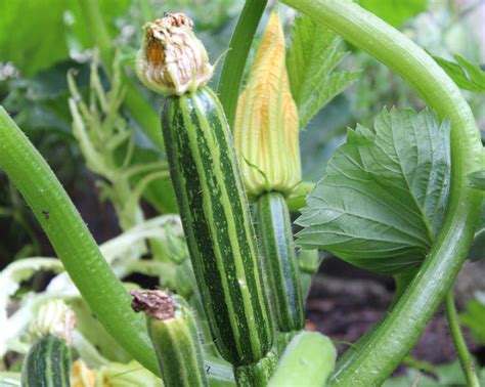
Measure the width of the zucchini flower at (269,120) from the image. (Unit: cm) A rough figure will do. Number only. 4
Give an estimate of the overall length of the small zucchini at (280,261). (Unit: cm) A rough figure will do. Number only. 8
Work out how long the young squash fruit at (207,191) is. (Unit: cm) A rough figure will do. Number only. 18
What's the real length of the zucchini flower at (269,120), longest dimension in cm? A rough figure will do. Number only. 11
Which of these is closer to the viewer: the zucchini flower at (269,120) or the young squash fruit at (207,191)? young squash fruit
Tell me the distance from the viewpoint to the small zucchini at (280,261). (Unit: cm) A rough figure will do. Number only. 59
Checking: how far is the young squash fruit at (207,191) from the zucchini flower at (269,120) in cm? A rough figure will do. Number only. 14
